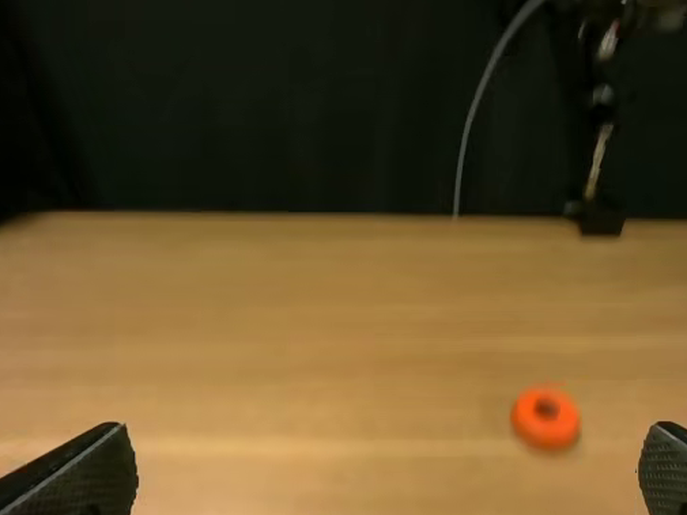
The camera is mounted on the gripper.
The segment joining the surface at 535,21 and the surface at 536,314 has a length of 0.367 meters.
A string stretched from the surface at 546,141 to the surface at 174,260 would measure 0.475 meters.
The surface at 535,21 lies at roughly 0.614 meters from the camera.
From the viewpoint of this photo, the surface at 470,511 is 0.291 meters away.
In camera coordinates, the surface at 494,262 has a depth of 0.541 meters.
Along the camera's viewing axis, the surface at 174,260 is 0.552 meters out.
